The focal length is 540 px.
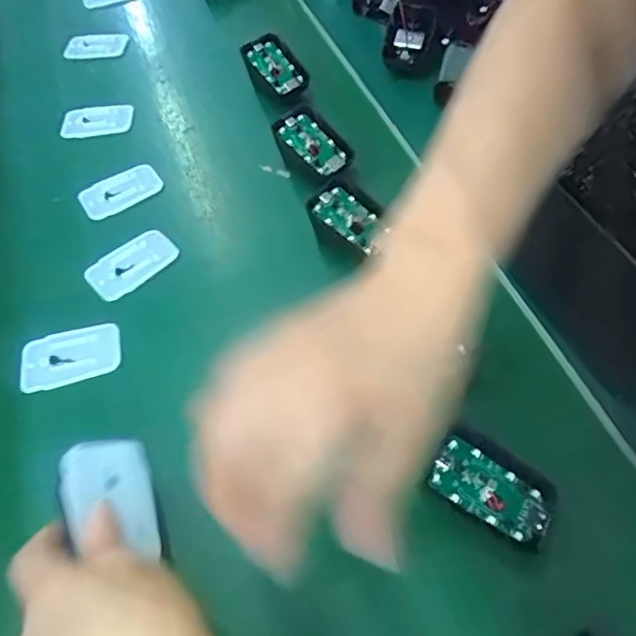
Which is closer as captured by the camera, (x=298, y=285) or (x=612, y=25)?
(x=612, y=25)

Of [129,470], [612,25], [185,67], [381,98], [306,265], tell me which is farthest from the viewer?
[185,67]

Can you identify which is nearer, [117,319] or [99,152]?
[117,319]

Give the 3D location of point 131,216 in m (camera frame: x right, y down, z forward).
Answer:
(-0.160, -0.088, 0.465)

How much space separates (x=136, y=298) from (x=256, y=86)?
25.0cm

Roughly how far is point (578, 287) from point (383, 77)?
303 mm

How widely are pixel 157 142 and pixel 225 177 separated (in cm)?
9.1

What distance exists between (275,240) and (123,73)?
0.974ft

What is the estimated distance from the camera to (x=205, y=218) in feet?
1.500

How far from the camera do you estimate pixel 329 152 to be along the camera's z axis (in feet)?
1.488

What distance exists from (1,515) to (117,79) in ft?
1.463

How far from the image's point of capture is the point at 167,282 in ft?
1.406

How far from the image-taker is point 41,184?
0.481 m

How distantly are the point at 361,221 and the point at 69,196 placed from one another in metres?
0.263

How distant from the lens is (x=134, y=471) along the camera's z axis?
0.296 m

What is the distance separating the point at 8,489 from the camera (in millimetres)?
447

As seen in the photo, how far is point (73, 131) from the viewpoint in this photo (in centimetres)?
53.2

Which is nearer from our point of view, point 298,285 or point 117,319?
point 117,319

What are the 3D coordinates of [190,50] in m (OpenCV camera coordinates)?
(-0.142, -0.298, 0.601)

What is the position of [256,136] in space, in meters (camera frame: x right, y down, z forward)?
(-0.057, -0.169, 0.503)

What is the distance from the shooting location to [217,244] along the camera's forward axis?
44.7 cm

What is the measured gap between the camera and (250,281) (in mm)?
458

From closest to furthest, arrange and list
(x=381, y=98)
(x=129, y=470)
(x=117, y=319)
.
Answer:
(x=129, y=470), (x=117, y=319), (x=381, y=98)
